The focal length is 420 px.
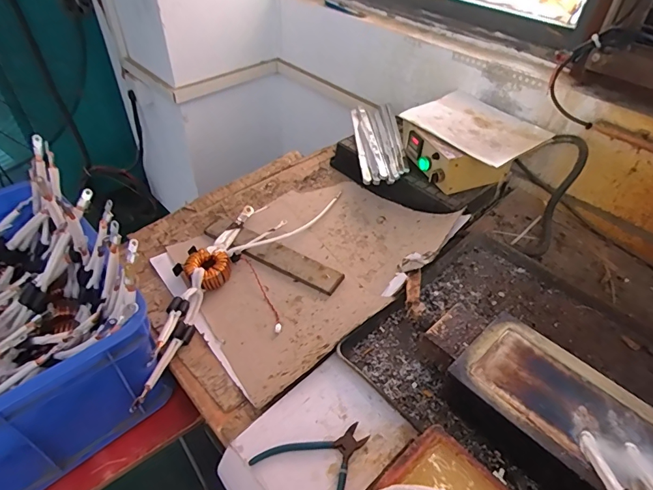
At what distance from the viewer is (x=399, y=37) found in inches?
42.12

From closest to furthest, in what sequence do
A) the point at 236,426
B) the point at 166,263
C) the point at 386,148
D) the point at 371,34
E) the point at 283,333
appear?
the point at 236,426 < the point at 283,333 < the point at 166,263 < the point at 386,148 < the point at 371,34

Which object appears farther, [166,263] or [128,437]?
[166,263]

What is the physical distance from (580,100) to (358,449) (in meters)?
0.75

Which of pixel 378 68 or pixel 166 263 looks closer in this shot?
pixel 166 263

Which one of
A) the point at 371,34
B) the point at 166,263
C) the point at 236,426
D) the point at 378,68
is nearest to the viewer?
the point at 236,426

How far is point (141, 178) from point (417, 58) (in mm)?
1262

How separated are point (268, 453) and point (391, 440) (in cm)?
16.0

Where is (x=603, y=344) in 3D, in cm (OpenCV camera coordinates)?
(43.5, 15.6, 66.6)

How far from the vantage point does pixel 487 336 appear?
0.58 metres

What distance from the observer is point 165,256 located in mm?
823

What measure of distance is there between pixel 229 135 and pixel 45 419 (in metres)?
1.18

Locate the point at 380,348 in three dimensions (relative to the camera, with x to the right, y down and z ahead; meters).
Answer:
(0.084, 0.161, 0.655)

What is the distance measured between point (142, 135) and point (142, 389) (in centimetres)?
125.3

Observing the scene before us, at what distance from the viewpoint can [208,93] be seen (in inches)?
51.99

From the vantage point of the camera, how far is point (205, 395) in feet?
2.06

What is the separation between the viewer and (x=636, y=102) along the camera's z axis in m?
0.77

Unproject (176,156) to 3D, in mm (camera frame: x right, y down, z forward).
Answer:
(-563, -334, 1588)

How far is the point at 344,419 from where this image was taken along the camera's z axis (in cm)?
57.4

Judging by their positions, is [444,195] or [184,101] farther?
[184,101]

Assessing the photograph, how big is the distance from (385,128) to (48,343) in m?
0.81

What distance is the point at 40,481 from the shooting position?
1.856ft

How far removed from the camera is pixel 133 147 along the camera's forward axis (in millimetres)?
1683
